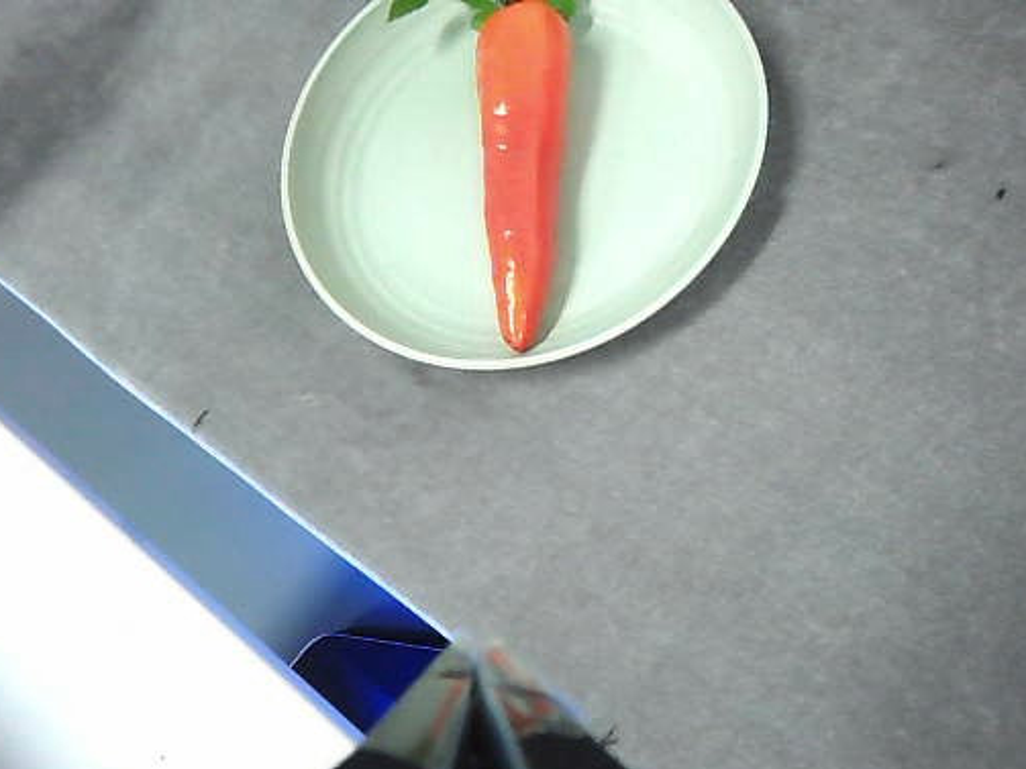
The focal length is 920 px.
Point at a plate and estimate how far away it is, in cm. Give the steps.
Pixel: (665, 151)
Opposite edges: (280, 185), (755, 185)
Apparent size = 755 - 280 = 475 px
Actual size ~ 19.4 cm
Depth = focal length * actual size / apparent size = 920 * 19.4 / 475 = 37.6 cm
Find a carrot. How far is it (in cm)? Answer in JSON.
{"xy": [523, 164], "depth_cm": 36.1}
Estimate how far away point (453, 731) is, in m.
0.103
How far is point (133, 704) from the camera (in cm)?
37.2
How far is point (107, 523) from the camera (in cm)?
39.8
